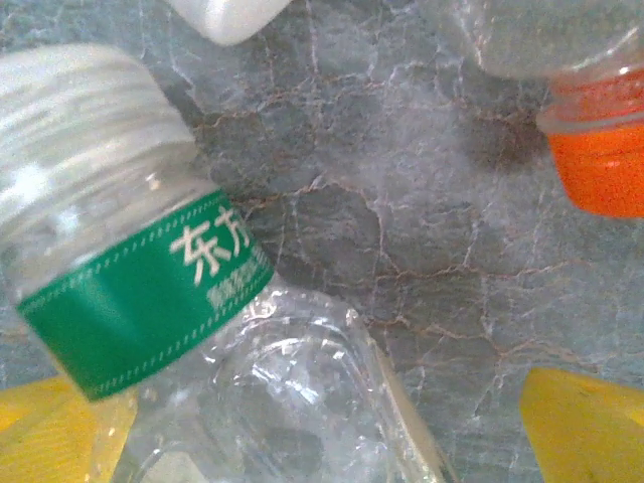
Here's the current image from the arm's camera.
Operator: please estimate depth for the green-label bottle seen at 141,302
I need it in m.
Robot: Depth: 0.062 m.
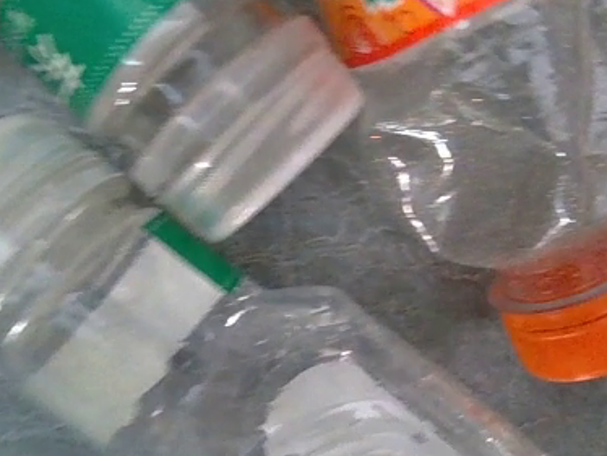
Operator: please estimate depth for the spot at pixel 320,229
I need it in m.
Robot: Depth: 0.148 m.
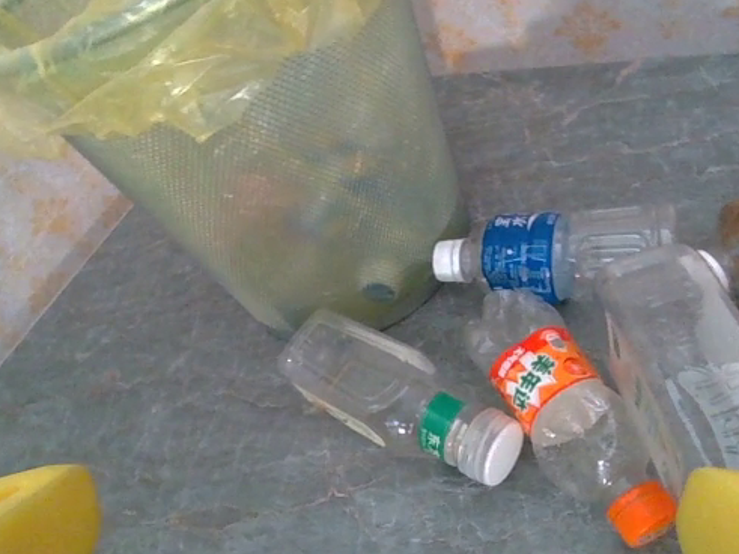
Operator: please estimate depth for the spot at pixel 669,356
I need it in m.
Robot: Depth: 0.264 m.
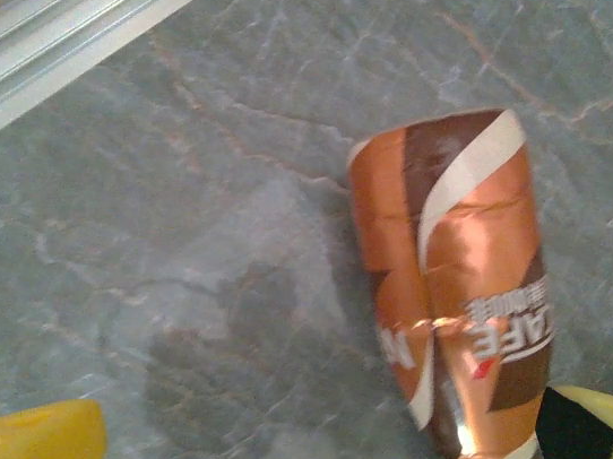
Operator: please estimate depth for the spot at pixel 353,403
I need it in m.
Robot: Depth: 0.176 m.
